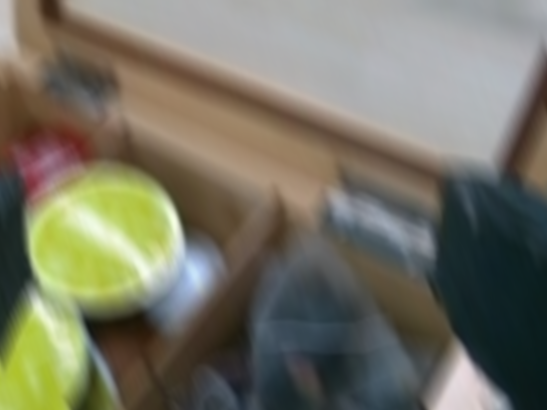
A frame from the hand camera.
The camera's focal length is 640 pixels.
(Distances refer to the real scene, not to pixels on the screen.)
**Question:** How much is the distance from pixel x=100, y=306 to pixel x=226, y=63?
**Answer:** Straight line: 9.6 centimeters.

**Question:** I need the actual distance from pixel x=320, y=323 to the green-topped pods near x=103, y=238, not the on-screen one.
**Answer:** Roughly 7.5 centimeters in a straight line.

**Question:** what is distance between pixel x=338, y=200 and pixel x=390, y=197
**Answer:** About 1.7 centimeters, straight-line.

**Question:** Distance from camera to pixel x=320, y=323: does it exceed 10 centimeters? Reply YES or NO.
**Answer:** YES.

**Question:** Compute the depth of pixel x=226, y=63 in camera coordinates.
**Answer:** Maybe 22.6 centimeters.

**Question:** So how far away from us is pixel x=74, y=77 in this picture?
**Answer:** I'd say 25.7 centimeters.

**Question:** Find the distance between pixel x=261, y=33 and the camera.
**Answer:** I'd say 21.7 centimeters.

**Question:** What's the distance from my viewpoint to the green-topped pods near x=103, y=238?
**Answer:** Roughly 20.8 centimeters.

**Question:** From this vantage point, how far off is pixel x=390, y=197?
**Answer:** Somewhere near 20.7 centimeters.

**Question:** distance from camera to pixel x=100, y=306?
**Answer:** Depth: 19.7 centimeters.

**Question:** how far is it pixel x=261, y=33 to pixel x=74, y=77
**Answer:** Looks like 8.9 centimeters.

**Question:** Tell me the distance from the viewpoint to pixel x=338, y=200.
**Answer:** Somewhere near 21.3 centimeters.

